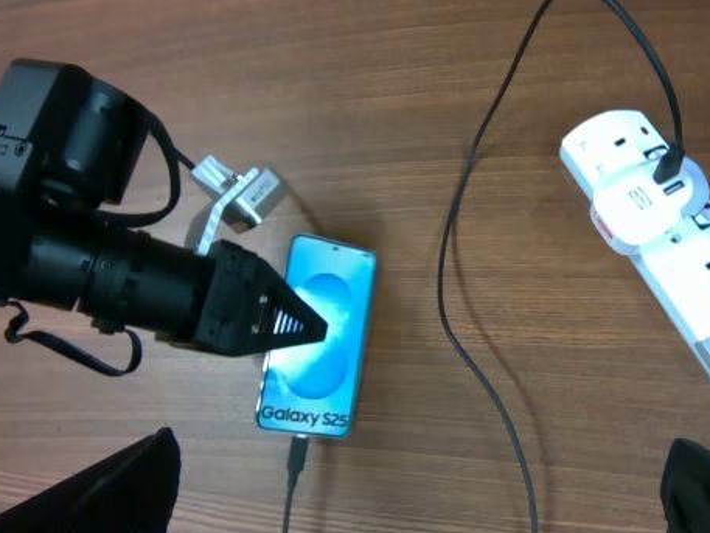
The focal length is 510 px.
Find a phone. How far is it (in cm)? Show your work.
Pixel: (306, 404)
Edges: (302, 432), (333, 242)
Apparent span = sqrt((333 - 302)^2 + (432 - 242)^2) = 193 px
Physical span ≈ 14.0 cm
Depth = focal length * physical span / apparent span = 510 * 14.0 / 193 = 37.0 cm
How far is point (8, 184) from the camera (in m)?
0.234
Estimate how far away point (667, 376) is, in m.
0.347
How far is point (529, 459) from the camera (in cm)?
35.3
